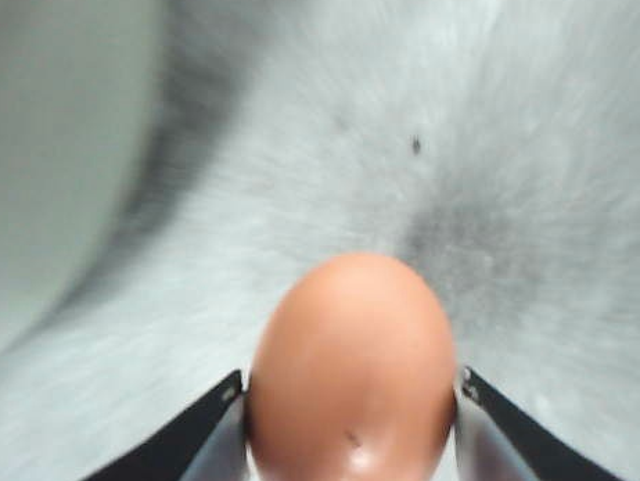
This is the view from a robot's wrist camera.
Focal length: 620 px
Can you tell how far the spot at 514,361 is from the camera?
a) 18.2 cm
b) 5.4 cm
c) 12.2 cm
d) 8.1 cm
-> a) 18.2 cm
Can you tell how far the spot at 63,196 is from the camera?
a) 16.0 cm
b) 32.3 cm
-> a) 16.0 cm
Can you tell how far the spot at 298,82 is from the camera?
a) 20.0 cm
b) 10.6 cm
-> a) 20.0 cm
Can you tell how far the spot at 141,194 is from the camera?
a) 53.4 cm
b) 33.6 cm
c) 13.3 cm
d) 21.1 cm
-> d) 21.1 cm
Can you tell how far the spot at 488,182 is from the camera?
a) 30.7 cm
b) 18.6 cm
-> b) 18.6 cm
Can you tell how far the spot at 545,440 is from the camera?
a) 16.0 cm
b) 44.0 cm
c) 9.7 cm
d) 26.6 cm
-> c) 9.7 cm
